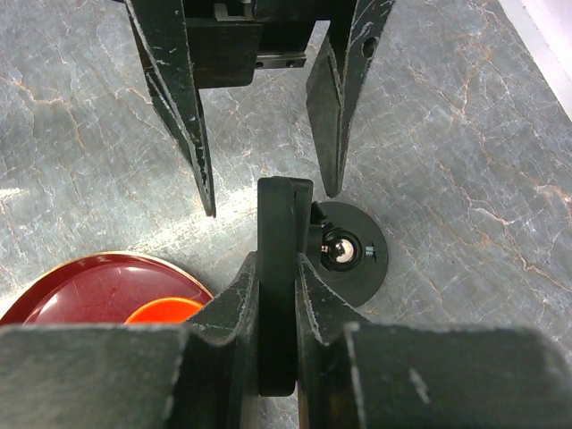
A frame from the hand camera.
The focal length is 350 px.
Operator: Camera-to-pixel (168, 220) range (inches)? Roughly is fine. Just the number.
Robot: 16
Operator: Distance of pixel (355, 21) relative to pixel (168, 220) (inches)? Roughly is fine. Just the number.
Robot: 12
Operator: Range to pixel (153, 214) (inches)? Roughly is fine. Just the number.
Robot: 16
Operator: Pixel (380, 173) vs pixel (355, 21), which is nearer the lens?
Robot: pixel (355, 21)
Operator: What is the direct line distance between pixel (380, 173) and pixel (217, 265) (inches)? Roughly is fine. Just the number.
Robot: 8
